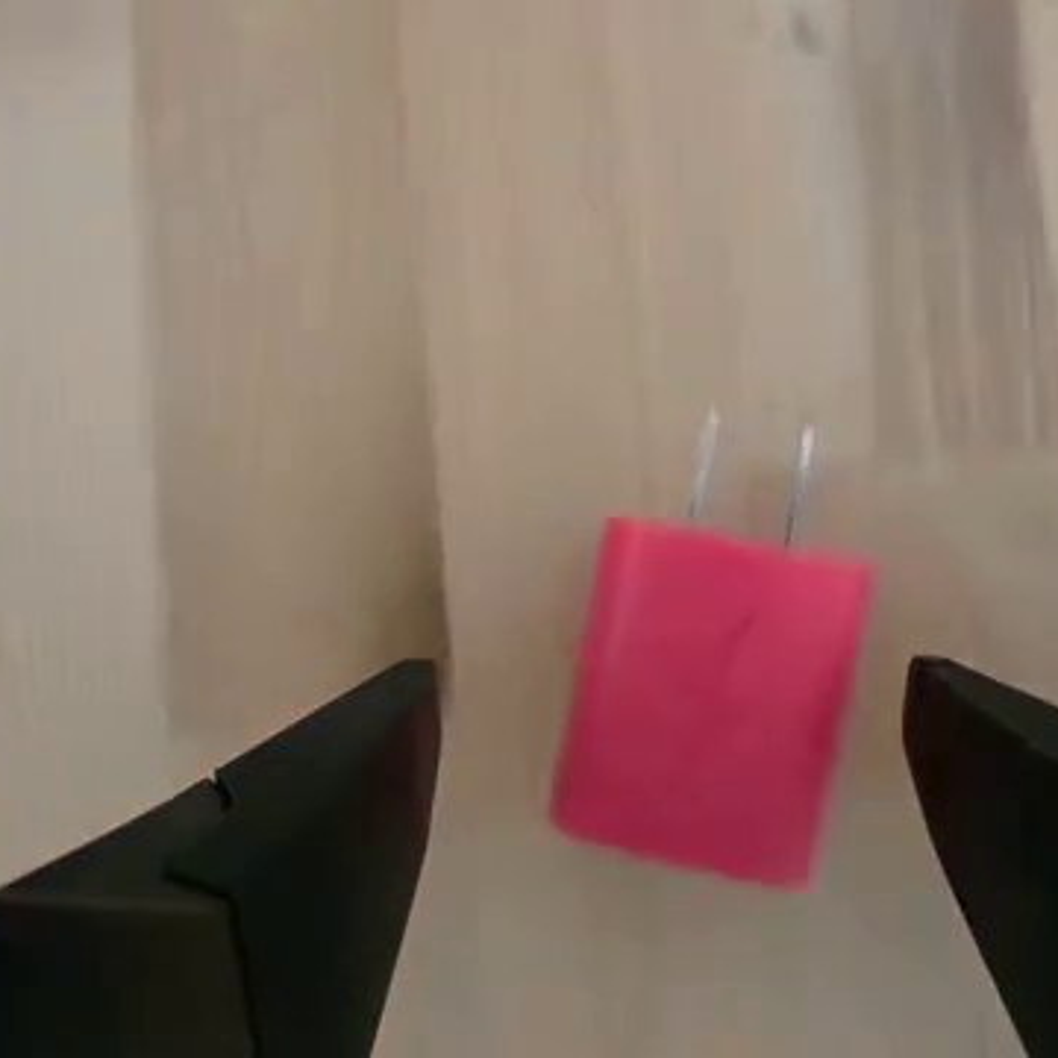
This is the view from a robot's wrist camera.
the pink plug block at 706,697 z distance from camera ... 10.6 cm
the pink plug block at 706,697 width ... 3.0 cm
